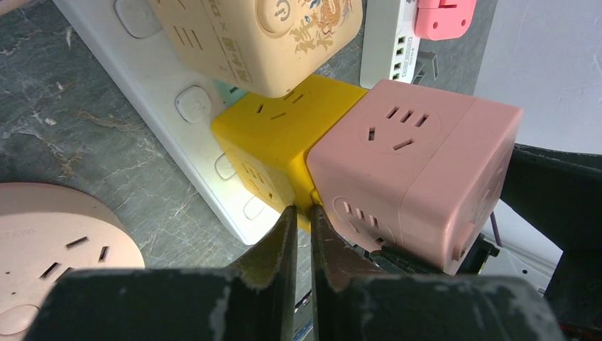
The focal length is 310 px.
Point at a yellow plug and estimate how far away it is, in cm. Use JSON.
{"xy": [268, 131], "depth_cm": 13.9}
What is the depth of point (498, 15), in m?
0.531
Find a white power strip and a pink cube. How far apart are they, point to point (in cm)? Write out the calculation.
White power strip: pixel (392, 42), depth ≈ 25.4 cm
Pink cube: pixel (408, 161), depth ≈ 10.9 cm
Gap in the image plane ≈ 11.0 cm
Depth gap = 25.4 - 10.9 = 14.5 cm
Total distance = sqrt(gap in the image plane^2 + depth gap^2) = sqrt(11.0^2 + 14.5^2) = 18.2 cm
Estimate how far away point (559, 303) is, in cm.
13.4
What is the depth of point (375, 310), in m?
0.032
